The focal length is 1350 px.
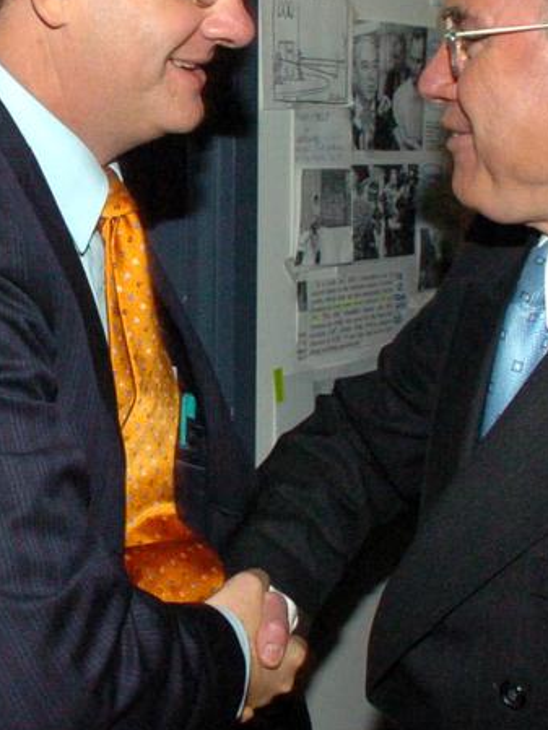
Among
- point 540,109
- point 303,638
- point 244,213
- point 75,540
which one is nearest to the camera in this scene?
point 75,540

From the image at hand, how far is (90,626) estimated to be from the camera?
128cm

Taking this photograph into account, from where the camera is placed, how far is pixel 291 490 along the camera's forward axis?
6.18 ft

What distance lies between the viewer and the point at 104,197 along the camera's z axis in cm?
159

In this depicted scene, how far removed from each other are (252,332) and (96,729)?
1.11 meters

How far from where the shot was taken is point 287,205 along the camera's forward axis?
240 centimetres

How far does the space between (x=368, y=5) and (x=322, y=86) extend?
0.68 feet

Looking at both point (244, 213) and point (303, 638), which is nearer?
point (303, 638)

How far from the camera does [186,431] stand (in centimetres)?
183

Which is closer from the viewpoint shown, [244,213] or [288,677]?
[288,677]

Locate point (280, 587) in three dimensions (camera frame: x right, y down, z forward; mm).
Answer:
(9, 294, 1793)

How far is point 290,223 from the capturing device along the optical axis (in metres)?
2.41

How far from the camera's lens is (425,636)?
147cm

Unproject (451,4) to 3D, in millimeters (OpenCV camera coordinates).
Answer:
(211, -429, 1598)

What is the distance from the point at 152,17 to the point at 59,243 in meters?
0.30

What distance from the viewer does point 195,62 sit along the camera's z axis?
164 centimetres

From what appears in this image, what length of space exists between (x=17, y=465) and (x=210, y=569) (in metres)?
0.57

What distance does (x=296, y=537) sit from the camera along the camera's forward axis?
6.05ft

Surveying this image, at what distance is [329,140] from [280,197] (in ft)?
0.54

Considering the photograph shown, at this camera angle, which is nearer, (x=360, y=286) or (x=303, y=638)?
(x=303, y=638)

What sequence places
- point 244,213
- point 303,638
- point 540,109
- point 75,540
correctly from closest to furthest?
point 75,540
point 540,109
point 303,638
point 244,213

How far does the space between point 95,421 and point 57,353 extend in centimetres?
8

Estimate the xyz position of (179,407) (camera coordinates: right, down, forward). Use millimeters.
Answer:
(-122, 55, 1768)
